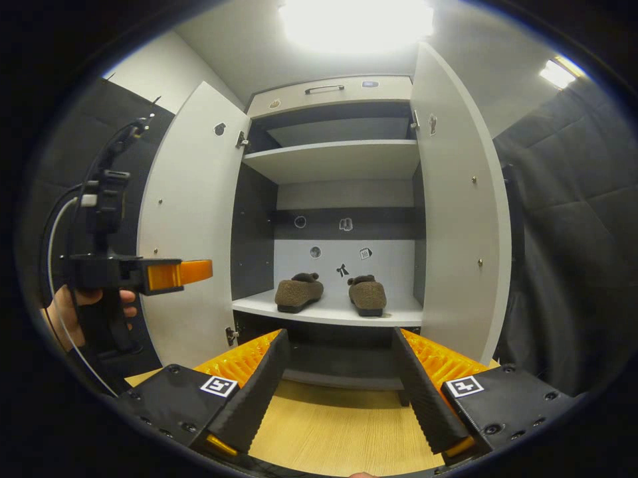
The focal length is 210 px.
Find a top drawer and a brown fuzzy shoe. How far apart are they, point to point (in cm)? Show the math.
Top drawer: pixel (354, 88), depth ≈ 44.7 cm
Brown fuzzy shoe: pixel (365, 289), depth ≈ 44.7 cm
Difference across the image ≈ 61.2 cm
Depth difference = 44.7 - 44.7 = 0.0 cm
Total distance = sqrt(difference across the image^2 + depth difference^2) = sqrt(61.2^2 + 0.0^2) = 61.2 cm
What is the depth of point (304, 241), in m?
0.724
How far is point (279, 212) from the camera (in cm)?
74.4
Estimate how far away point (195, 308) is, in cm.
33.7
